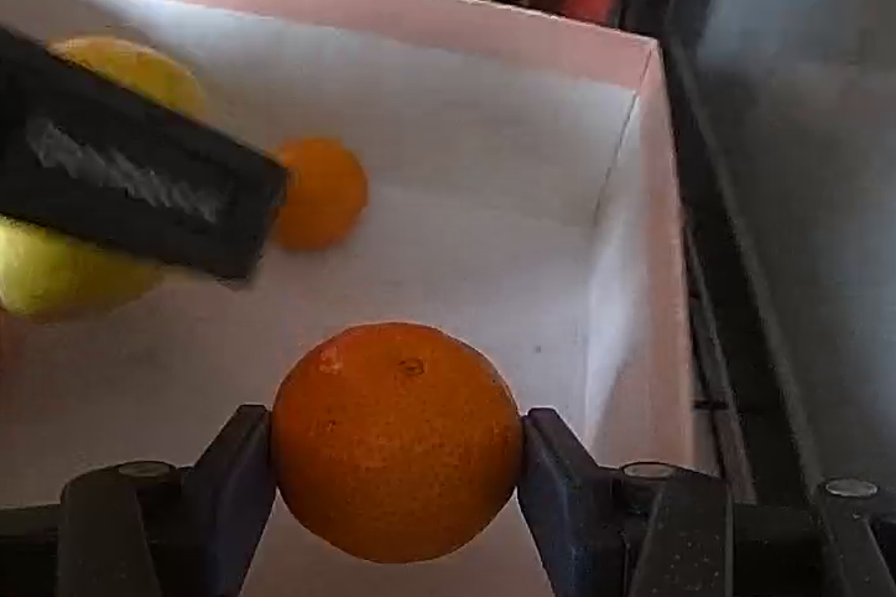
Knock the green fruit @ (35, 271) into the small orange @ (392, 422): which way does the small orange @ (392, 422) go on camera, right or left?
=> Right.
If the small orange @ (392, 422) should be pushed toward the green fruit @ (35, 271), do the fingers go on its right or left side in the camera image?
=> Right.
